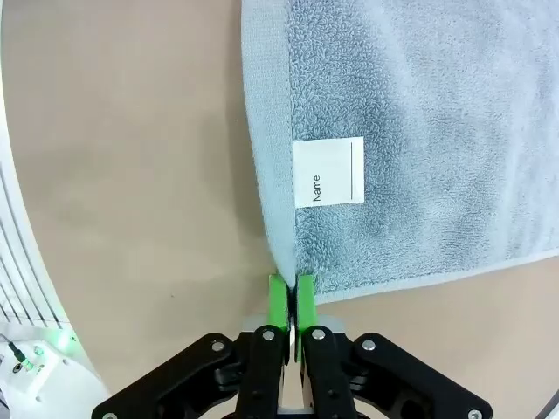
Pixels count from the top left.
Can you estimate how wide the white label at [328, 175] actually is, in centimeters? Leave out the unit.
3.2

